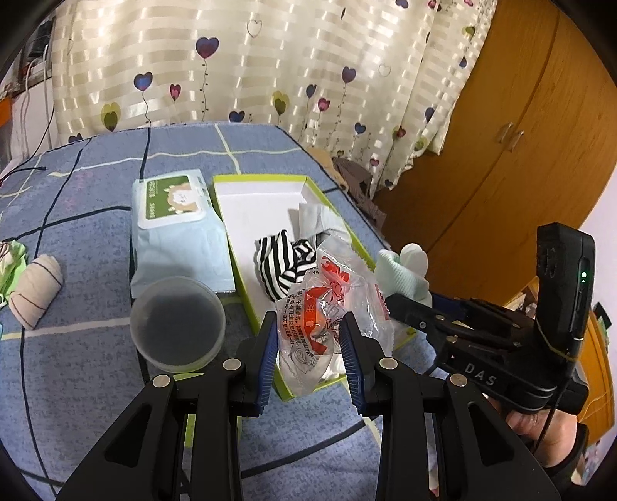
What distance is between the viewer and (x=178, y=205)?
0.185 m

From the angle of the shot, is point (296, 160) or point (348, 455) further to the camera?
point (296, 160)

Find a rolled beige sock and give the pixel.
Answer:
(36, 293)

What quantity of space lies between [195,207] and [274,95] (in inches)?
22.67

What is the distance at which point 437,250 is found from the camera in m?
0.916

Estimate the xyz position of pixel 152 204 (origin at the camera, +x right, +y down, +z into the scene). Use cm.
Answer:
(-13.9, -4.9, 17.8)

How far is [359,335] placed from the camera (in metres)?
0.093

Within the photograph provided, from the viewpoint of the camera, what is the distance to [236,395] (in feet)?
0.213

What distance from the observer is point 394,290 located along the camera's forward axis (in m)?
0.173

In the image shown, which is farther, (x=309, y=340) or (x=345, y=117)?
(x=345, y=117)

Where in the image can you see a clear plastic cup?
(177, 324)

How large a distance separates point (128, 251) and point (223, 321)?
0.161 meters

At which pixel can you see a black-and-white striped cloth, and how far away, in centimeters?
[281, 261], 23.7 centimeters

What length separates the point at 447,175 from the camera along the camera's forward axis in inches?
31.28

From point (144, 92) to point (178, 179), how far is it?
387 mm

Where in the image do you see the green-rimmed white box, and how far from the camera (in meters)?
[246, 207], 0.313 meters

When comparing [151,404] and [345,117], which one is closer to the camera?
[151,404]

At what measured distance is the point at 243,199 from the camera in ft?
1.055

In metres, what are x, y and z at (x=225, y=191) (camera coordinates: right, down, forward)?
(-0.114, -0.094, 0.310)

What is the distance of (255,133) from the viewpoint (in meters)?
0.495

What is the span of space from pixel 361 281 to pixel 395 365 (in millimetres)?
55
